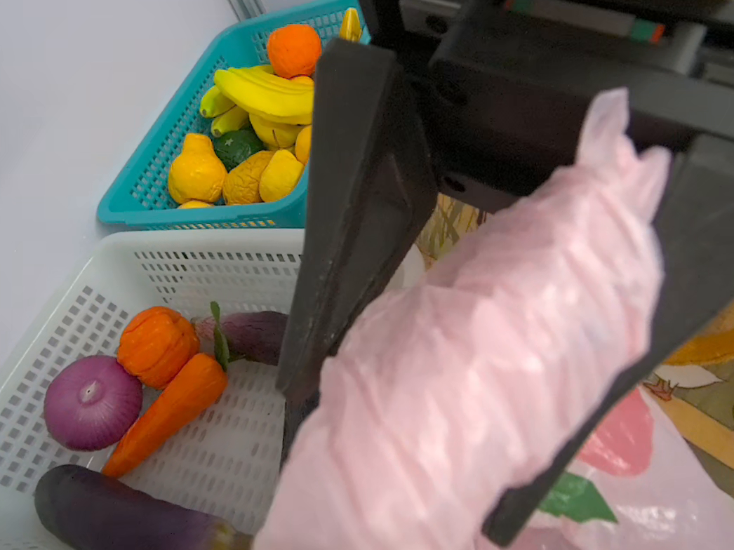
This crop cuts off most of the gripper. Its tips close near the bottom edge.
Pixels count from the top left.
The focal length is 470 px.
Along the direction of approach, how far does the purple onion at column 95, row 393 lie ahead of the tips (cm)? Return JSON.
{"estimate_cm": 24.1}
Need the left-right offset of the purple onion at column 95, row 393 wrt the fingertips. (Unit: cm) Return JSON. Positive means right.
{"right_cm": -20.4}
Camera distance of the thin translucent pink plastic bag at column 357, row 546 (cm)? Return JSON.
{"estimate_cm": 5.6}
